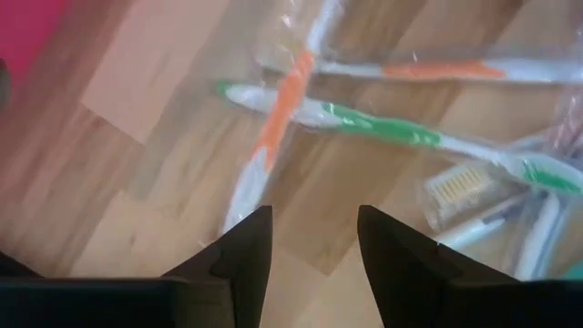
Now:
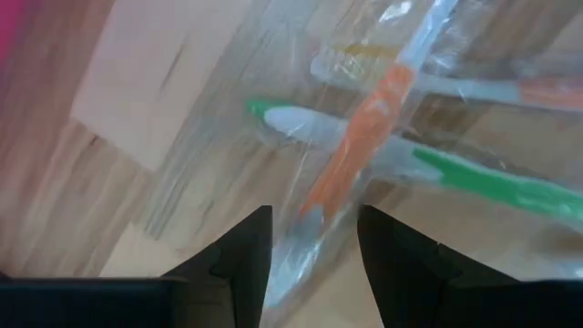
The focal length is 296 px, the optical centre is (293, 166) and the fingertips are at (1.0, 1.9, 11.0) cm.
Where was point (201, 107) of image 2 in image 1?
[181, 90]
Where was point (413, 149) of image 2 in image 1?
[322, 106]
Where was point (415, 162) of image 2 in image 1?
[325, 115]
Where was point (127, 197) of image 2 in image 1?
[120, 167]
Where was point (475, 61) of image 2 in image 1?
[356, 53]
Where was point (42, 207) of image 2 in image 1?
[44, 182]
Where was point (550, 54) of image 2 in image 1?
[400, 47]
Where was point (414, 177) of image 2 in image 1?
[326, 125]
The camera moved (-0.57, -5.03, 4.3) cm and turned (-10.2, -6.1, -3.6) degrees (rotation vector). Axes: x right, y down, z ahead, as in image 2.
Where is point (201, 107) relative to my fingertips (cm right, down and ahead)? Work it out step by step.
In image 1: (181, 90)
Lens distortion: small
Without the rotation = (181, 90) rotated by (10.2, 6.1, 3.6) degrees = (217, 28)
Disparity in y = 28 - 107 = -79 px
Pixels from centre = 28 - 166 = -138 px
Depth = (focal length · move down - pixels from centre · move ahead) / disparity = (296 · (-5.03) - (-138) · 4.3) / (-79) = (-1488.88 - (-593.4)) / (-79) = -895.48 / (-79) = 11.3 cm
Right of the camera = (x - centre x) · depth / focal length = (201 - 293) · 11.3 / 296 = -3.5 cm
Down from the camera = (y - centre y) · depth / focal length = (107 - 166) · 11.3 / 296 = -2.3 cm
Offset = (right, down, depth) - fingertips = (-3.5, -2.3, 11.3) - (1.0, 1.9, 11.0) = (-4.5, -4.2, 0.3) cm
Is that point where the fingertips would close? no
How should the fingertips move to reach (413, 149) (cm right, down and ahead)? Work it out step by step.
In image 1: (322, 106)
Lens distortion: small
Without the rotation = (322, 106) rotated by (10.2, 6.1, 3.6) degrees = (363, 50)
Disparity in y = 50 - 149 = -99 px
Pixels from centre = 50 - 166 = -116 px
Depth = (focal length · move down - pixels from centre · move ahead) / disparity = (296 · (-5.03) - (-116) · 4.3) / (-99) = (-1488.88 - (-498.8)) / (-99) = -990.08 / (-99) = 10.0 cm
Right of the camera = (x - centre x) · depth / focal length = (413 - 293) · 10.0 / 296 = 4.1 cm
Down from the camera = (y - centre y) · depth / focal length = (149 - 166) · 10.0 / 296 = -0.6 cm
Offset = (right, down, depth) - fingertips = (4.1, -0.6, 10.0) - (1.0, 1.9, 11.0) = (3.1, -2.5, -1.0) cm
Is that point where the fingertips would close? no
